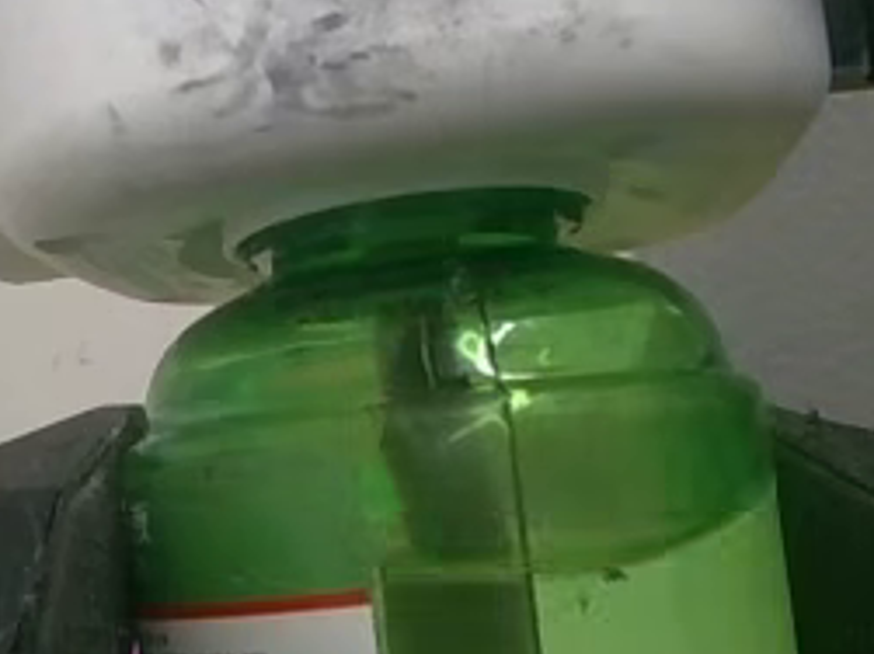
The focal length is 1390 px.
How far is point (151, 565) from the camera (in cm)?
8.5
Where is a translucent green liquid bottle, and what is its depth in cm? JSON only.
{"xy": [450, 575], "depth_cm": 7.4}
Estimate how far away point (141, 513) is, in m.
0.086
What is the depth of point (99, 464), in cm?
8.5
